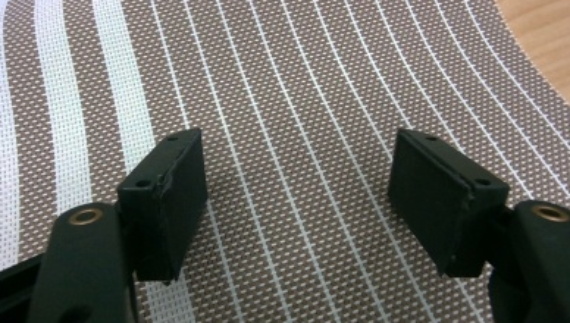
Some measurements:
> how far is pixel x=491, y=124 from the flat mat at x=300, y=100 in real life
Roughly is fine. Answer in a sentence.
I'd say 9 cm.
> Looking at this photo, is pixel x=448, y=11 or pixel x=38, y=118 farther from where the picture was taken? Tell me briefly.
Pixel x=448, y=11.
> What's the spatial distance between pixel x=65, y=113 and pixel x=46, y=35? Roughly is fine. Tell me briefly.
About 5 cm.
